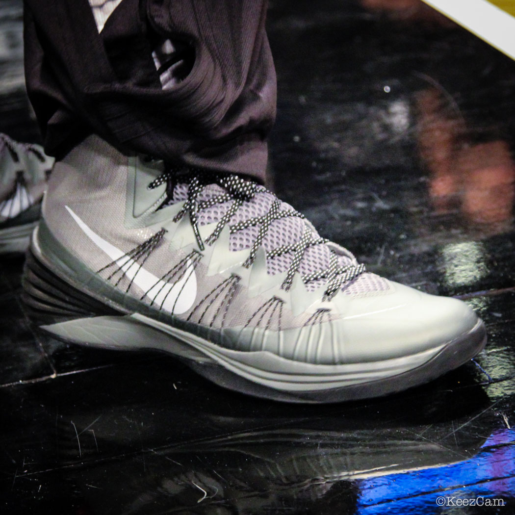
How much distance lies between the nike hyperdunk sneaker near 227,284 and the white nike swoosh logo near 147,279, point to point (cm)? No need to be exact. approximately 6 cm
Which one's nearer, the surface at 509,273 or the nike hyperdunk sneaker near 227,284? the nike hyperdunk sneaker near 227,284
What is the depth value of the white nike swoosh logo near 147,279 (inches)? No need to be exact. approximately 26 in
